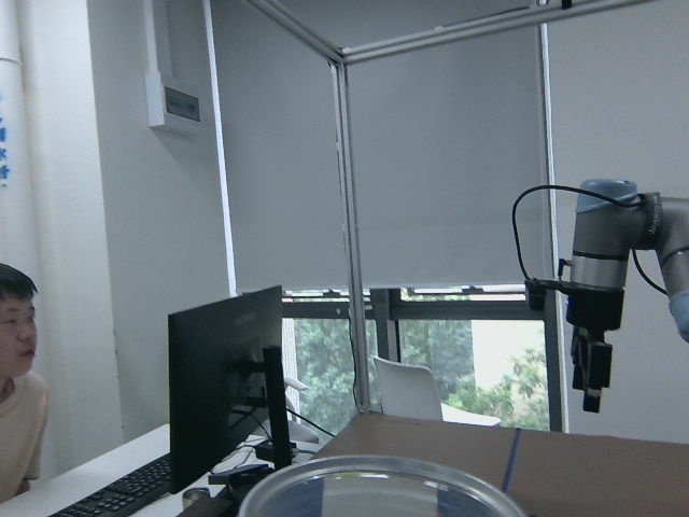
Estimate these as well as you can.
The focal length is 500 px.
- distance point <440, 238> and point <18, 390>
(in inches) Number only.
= 65.8
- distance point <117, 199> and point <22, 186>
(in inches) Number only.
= 16.2
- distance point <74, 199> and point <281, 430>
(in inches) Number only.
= 59.5
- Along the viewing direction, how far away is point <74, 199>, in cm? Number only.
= 205.2
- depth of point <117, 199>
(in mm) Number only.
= 2072
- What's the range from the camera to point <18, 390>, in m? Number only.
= 1.212
